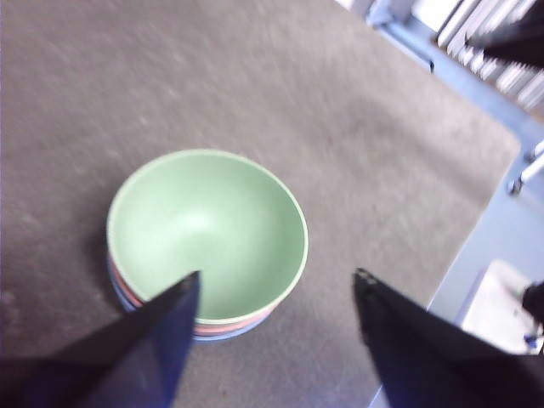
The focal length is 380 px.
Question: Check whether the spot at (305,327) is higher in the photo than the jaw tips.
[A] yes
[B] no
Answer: B

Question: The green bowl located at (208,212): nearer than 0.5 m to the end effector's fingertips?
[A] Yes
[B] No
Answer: A

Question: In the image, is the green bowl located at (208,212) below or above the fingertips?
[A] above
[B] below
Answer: A

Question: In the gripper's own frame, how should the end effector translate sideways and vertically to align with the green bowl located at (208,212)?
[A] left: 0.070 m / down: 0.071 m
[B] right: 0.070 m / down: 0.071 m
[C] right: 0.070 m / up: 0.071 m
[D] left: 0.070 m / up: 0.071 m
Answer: A

